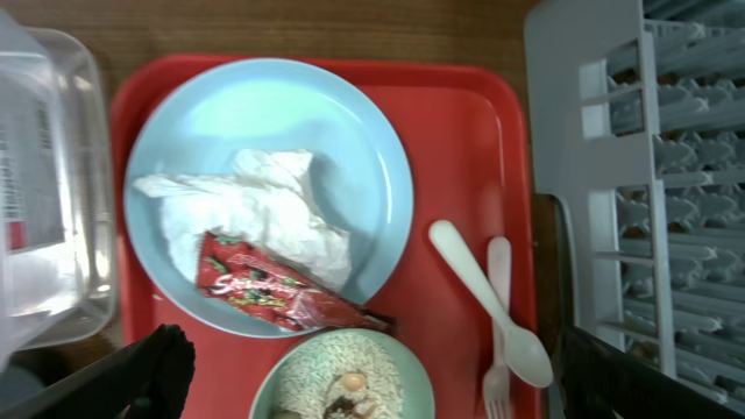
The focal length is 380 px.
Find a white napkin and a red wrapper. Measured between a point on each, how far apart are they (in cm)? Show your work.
White napkin: pixel (252, 210), depth ≈ 22.3 cm
Red wrapper: pixel (274, 285), depth ≈ 24.1 cm
Gap in the image plane ≈ 4.9 cm
Depth gap = 24.1 − 22.3 = 1.8 cm
Total distance = √(gap in the image plane² + depth gap²) = √(4.9² + 1.8²) = 5.2 cm
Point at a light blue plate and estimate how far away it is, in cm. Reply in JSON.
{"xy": [348, 128], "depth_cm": 28.0}
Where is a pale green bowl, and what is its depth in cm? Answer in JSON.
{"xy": [343, 378], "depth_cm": 26.9}
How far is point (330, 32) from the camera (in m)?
0.29
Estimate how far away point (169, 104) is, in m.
0.24
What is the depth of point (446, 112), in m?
0.31
